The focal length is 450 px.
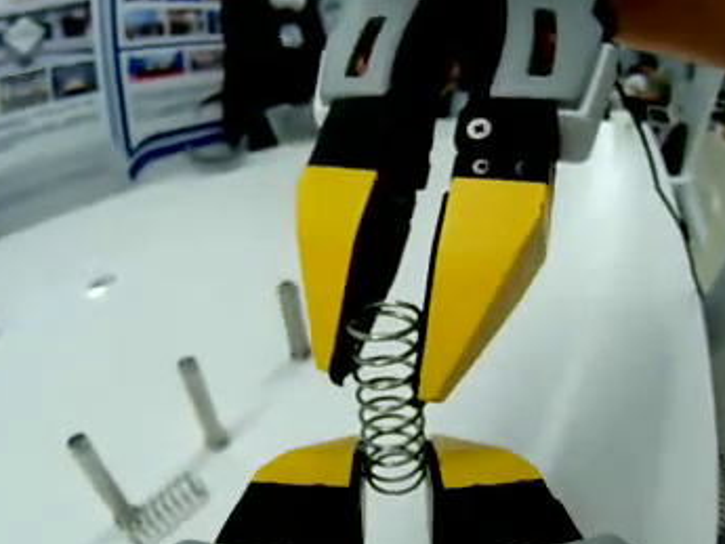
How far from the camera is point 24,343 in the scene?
34.9 centimetres

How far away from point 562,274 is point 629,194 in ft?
1.046

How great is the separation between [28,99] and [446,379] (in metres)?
2.277

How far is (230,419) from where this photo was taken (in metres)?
0.259

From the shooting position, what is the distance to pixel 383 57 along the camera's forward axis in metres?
0.109

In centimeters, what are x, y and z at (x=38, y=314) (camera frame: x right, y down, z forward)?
(-36.8, 5.7, 40.9)

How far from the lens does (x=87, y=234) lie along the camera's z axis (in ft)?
2.293

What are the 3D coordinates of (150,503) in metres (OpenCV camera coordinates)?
(-0.113, 0.125, 0.195)

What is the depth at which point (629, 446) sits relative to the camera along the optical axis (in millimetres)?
193

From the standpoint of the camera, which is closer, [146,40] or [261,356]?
[261,356]

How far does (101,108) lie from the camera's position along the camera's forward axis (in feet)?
6.126

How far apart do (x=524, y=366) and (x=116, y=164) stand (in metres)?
1.158

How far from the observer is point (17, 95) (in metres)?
1.474

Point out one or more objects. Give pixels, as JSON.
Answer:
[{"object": "small steel spring", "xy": [389, 419]}]

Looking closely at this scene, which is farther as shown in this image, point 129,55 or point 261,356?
point 129,55

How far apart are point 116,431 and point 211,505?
9.6cm

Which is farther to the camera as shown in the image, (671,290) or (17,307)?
(17,307)

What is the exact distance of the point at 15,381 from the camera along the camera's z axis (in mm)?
290
